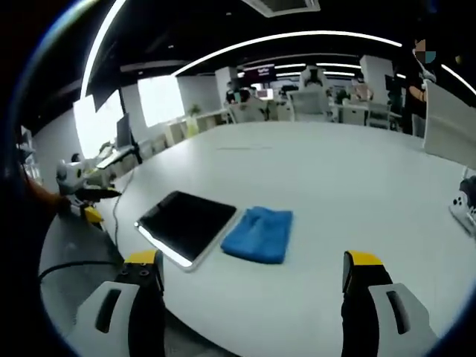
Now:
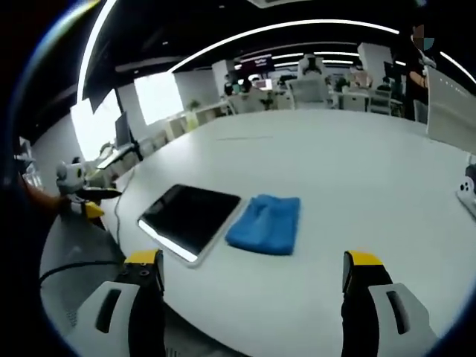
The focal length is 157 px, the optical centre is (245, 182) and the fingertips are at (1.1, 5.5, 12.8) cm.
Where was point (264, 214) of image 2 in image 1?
[258, 225]
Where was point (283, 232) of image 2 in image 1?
[276, 242]
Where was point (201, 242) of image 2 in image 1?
[197, 248]
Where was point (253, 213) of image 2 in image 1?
[248, 224]
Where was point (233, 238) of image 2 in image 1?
[228, 246]
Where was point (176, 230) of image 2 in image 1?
[172, 235]
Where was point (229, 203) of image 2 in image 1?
[225, 212]
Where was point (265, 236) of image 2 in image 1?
[259, 246]
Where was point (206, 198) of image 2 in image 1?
[203, 206]
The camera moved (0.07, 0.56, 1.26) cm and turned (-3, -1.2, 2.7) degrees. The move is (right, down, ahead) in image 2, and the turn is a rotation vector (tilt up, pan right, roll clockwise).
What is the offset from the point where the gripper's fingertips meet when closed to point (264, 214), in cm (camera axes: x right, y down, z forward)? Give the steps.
Same point in image 1: (258, 225)
Lens distortion: small
With the camera's turn undone = (258, 225) rotated by (3, 1.2, -2.7) degrees = (263, 216)
Parallax in y = 216 − 214 = 2 px, too small to triangulate
Depth by eye ≈ 23.7 cm
Right of the camera ≈ 2.9 cm
Down from the camera ≈ 5.0 cm
From the fingertips = (right, down, depth) − fingertips = (2.9, 5.0, 23.7) − (1.1, 5.5, 12.8) = (1.8, -0.5, 10.9) cm
Between the fingers? no
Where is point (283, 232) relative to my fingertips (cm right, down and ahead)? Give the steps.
Same point in image 1: (276, 242)
Lens distortion: small
With the camera's turn undone = (276, 242) rotated by (3, 1.2, -2.7) degrees = (281, 231)
Parallax in x = 281 − 283 = -2 px, too small to triangulate
Depth by eye ≈ 20.4 cm
Right of the camera ≈ 5.2 cm
Down from the camera ≈ 6.9 cm
From the fingertips = (right, down, depth) − fingertips = (5.2, 6.9, 20.4) − (1.1, 5.5, 12.8) = (4.1, 1.4, 7.6) cm
Between the fingers? no
